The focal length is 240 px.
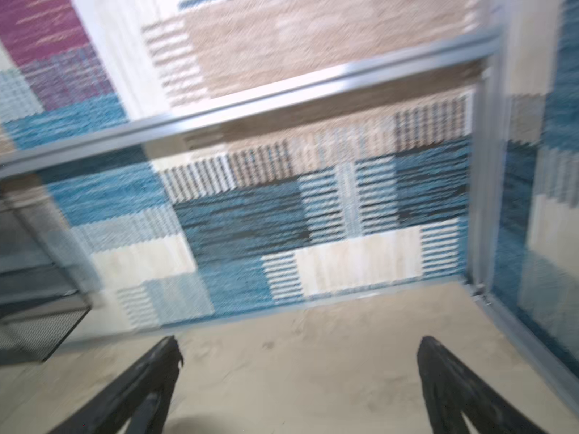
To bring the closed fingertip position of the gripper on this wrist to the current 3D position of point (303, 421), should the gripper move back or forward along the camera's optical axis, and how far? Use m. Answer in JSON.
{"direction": "forward", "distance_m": 0.238}

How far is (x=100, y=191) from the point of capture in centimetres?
47.8

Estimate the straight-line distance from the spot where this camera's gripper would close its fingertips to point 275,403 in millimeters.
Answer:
337

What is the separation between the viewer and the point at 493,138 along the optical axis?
0.377 meters

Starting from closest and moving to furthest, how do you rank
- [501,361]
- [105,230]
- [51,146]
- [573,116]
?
[573,116], [501,361], [51,146], [105,230]

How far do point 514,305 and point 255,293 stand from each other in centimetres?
49.7

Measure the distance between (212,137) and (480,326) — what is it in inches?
20.90

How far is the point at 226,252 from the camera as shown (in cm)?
52.0

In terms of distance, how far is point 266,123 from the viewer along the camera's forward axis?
0.417m

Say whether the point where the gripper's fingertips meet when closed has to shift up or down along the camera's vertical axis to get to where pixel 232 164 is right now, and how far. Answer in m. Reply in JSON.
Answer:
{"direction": "up", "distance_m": 0.140}

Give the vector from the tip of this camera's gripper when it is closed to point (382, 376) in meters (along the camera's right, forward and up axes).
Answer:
(0.134, 0.260, -0.169)

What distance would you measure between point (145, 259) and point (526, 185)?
69.5cm

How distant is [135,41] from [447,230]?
0.615 meters

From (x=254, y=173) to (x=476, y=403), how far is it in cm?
42.3

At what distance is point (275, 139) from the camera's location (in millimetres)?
427

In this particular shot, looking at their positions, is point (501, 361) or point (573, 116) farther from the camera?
point (501, 361)

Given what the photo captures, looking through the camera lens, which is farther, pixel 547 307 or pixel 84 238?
pixel 84 238

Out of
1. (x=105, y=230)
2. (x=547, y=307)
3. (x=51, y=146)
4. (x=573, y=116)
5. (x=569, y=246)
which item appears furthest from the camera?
(x=105, y=230)

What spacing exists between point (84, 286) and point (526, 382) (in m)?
0.808

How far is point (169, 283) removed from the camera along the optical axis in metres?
0.555

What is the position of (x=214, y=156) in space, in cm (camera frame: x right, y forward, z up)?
(-13.3, 44.3, 10.3)

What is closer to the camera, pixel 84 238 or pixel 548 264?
pixel 548 264

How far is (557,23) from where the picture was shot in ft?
0.859

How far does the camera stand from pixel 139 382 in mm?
74

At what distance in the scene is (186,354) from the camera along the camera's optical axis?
48.2 centimetres

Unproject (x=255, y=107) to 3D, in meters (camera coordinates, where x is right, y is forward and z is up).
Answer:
(-0.049, 0.362, 0.152)

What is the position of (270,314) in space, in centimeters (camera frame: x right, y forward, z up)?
(-3.9, 51.9, -19.1)
